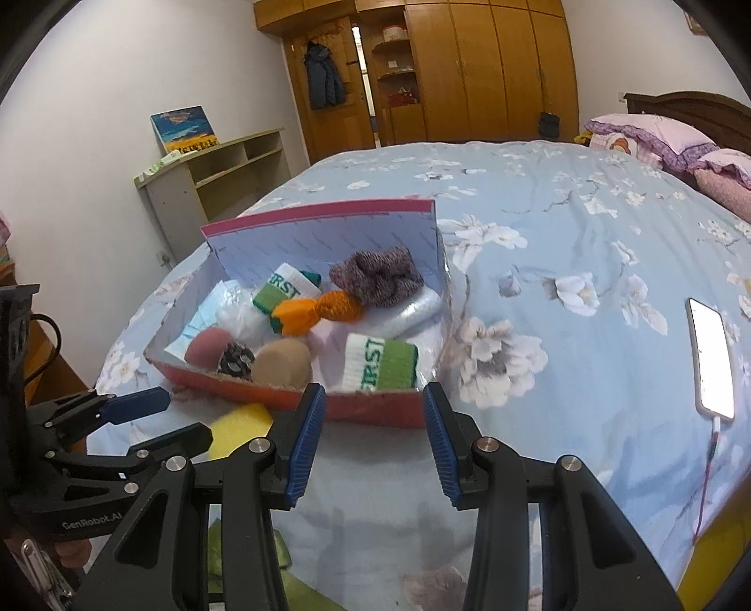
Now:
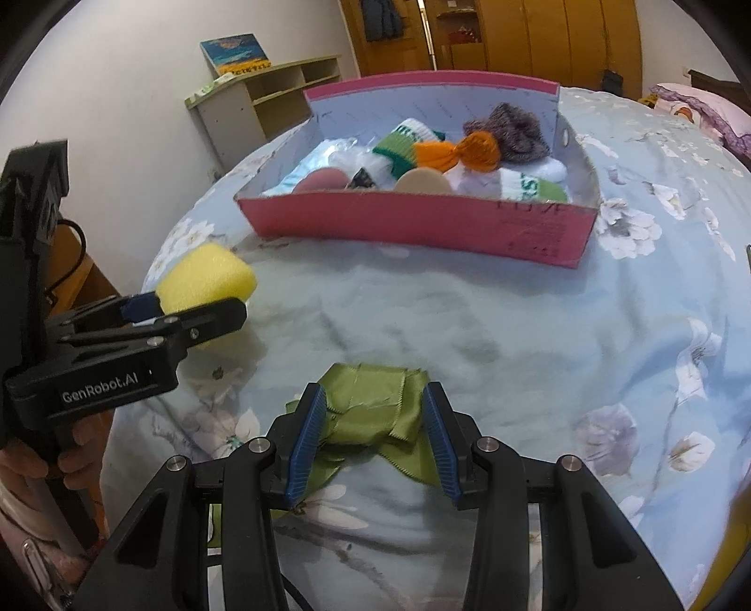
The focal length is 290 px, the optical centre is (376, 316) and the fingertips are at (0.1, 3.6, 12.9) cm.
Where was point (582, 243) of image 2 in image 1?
[425, 414]
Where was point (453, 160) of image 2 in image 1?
[315, 318]
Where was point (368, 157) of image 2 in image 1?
[249, 311]
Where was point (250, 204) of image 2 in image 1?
[155, 364]
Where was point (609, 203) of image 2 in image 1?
[490, 331]
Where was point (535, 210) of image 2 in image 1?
[365, 398]
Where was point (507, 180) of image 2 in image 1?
[351, 351]
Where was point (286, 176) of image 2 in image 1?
[187, 323]
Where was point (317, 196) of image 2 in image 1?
[195, 375]
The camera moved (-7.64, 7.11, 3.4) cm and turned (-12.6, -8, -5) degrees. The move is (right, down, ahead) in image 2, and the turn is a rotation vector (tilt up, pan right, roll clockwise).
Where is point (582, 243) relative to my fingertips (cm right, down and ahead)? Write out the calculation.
In image 1: (425, 414)
Lens distortion: too large to triangulate
Estimated depth ≈ 14.3 cm
Right of the camera ≈ 12.9 cm
Down from the camera ≈ -4.5 cm
From the fingertips = (right, down, depth) - fingertips = (12.9, -4.5, 14.3) - (0.1, 3.6, 12.9) = (12.8, -8.1, 1.4) cm
Would closing now pinch that exact spot? no
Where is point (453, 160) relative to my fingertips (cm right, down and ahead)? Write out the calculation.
In image 1: (315, 318)
Lens distortion: too large to triangulate
Estimated depth ≈ 20.0 cm
Right of the camera ≈ 6.1 cm
Down from the camera ≈ -12.3 cm
From the fingertips = (right, down, depth) - fingertips = (6.1, -12.3, 20.0) - (0.1, 3.6, 12.9) = (6.0, -15.9, 7.1) cm
Would closing now pinch that exact spot? no
